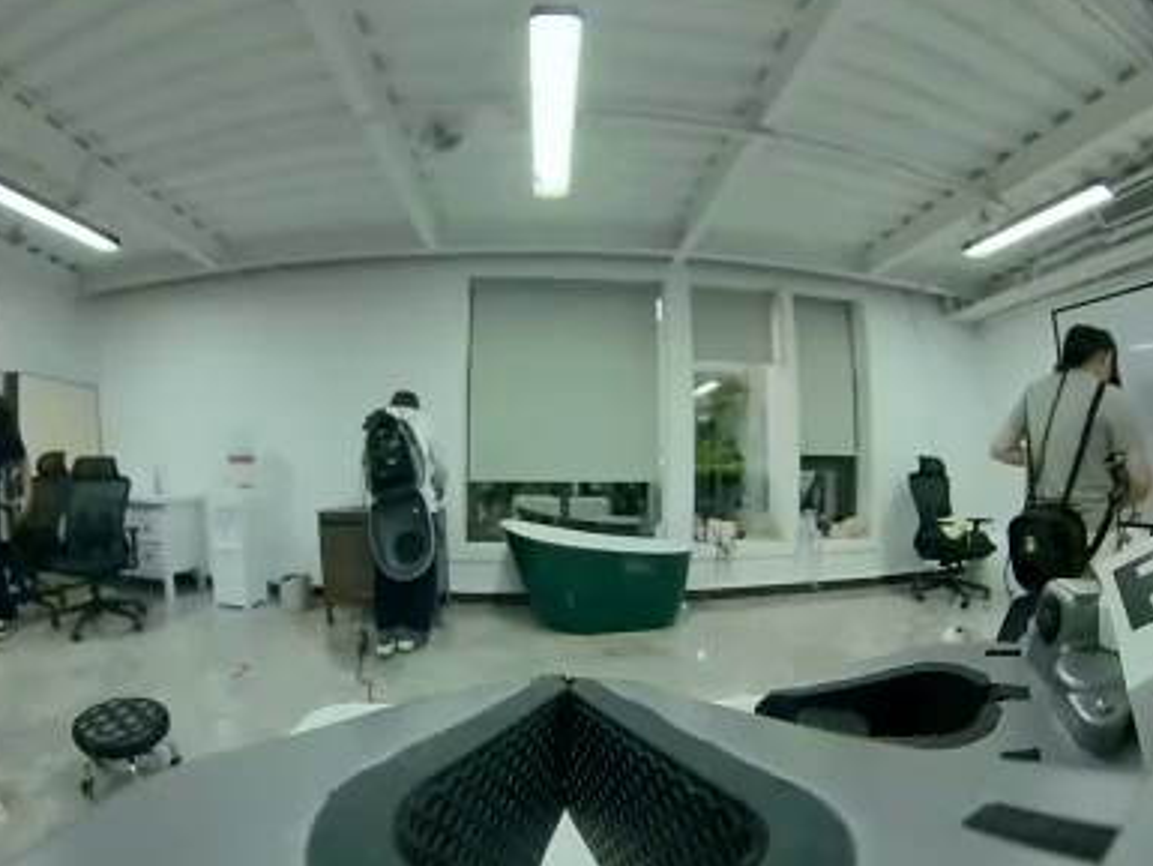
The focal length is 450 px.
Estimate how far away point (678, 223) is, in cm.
328.1
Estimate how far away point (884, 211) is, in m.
2.72
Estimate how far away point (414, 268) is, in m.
3.47
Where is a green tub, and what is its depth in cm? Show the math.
Location: (627, 570)
Edges: (515, 572), (684, 594)
Apparent size = √((684 - 515)² + (594 - 572)²) = 170 px
Physical size ≈ 112.6 cm
Depth = focal length · physical size / apparent size = 450 · 112.6 / 170 = 298.1 cm
